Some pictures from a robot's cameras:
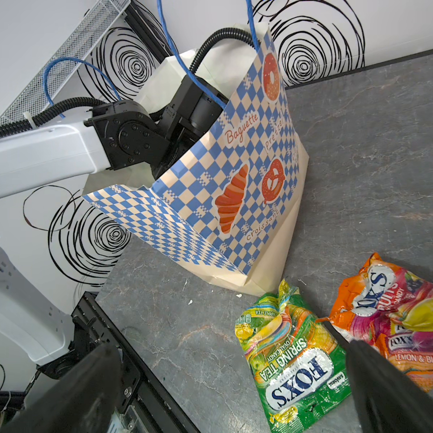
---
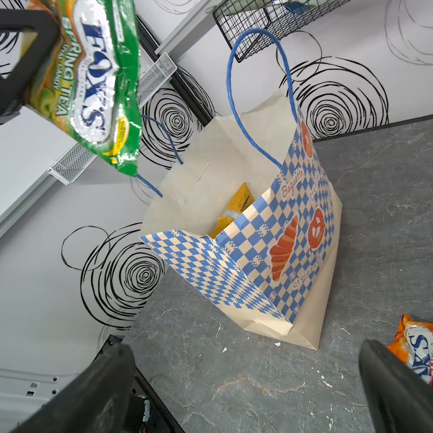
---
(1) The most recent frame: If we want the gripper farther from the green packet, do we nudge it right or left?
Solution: right
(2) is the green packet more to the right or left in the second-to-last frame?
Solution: right
